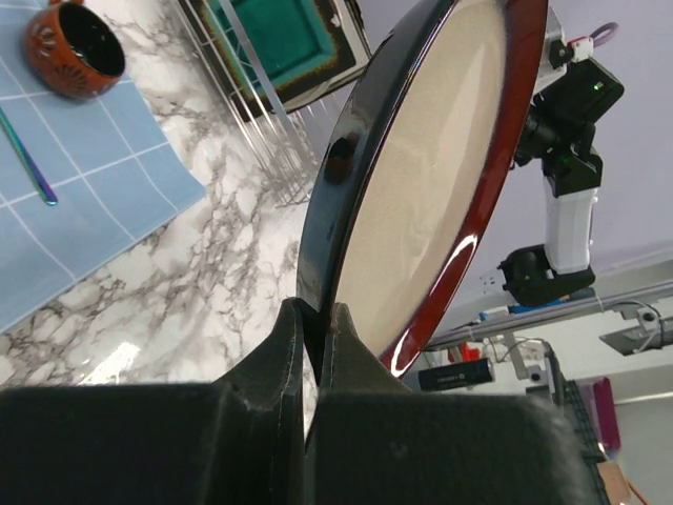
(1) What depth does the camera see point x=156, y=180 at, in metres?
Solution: Approximately 0.499 metres
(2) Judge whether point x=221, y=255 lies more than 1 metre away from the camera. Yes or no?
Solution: No
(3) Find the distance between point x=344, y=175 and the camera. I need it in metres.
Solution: Approximately 0.111 metres
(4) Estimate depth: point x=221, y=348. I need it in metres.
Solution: Approximately 0.519 metres
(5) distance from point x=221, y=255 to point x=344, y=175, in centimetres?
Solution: Approximately 49.1 centimetres
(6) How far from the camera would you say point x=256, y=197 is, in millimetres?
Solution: Approximately 704 millimetres
